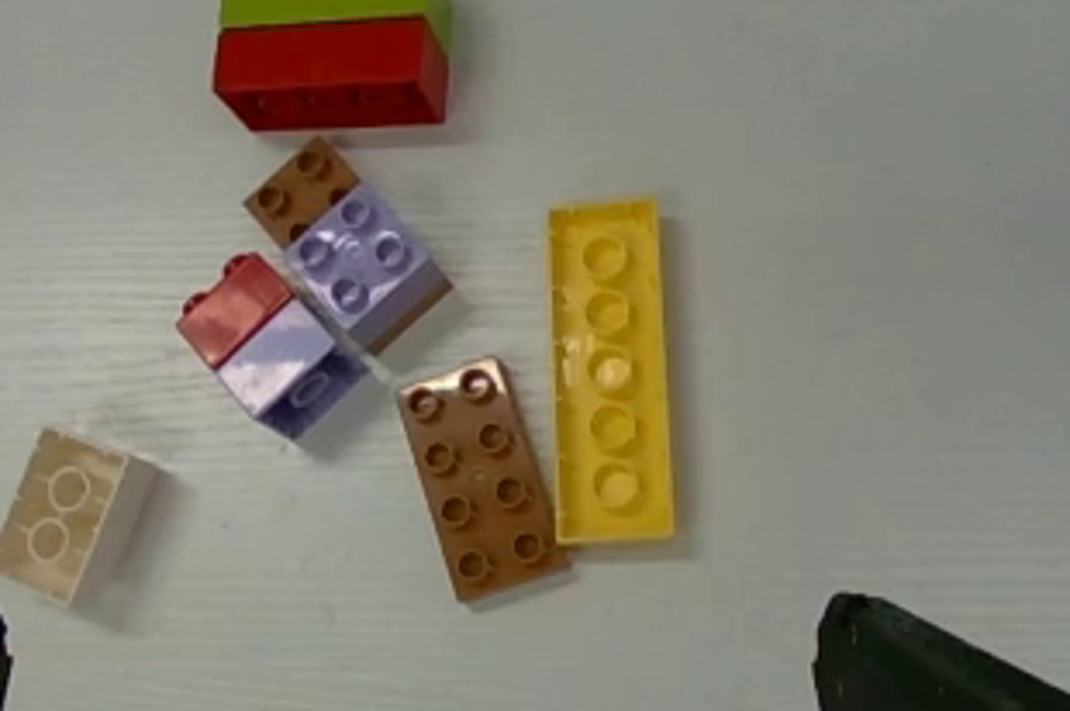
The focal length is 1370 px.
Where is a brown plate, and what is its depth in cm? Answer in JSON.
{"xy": [481, 481], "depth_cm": 37.5}
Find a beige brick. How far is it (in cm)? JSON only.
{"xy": [74, 515], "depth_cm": 39.3}
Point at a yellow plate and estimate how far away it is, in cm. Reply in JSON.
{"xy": [612, 371], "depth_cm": 37.4}
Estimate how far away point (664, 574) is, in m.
0.365
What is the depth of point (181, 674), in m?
0.396
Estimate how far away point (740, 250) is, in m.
0.377
